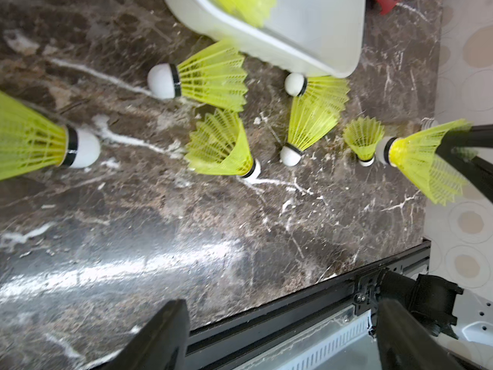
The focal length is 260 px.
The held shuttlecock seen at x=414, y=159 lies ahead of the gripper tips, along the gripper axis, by 13.6 cm.
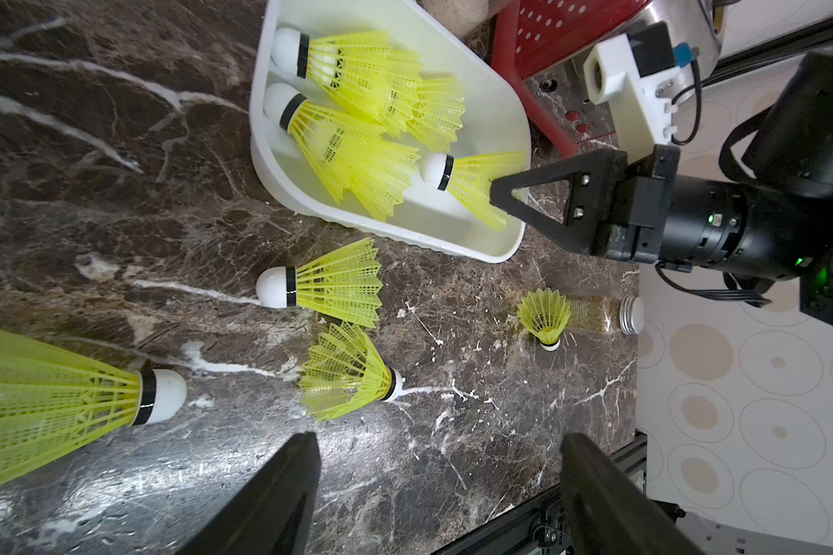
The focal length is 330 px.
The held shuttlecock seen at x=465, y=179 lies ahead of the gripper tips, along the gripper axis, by 18.9 cm.
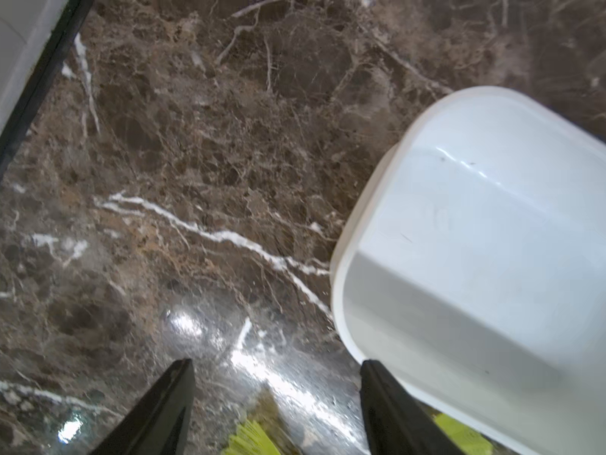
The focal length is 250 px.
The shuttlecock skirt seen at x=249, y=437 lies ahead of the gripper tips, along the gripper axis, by 5.5 cm.
